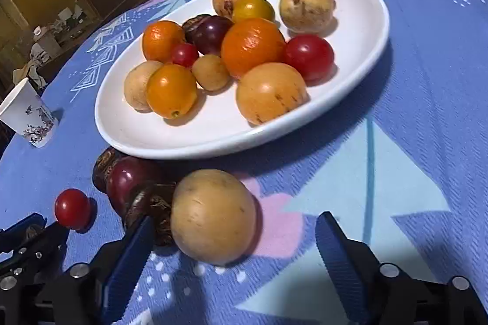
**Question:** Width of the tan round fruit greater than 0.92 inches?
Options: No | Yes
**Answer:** Yes

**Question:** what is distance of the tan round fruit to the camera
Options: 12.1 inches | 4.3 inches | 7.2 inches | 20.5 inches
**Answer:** 4.3 inches

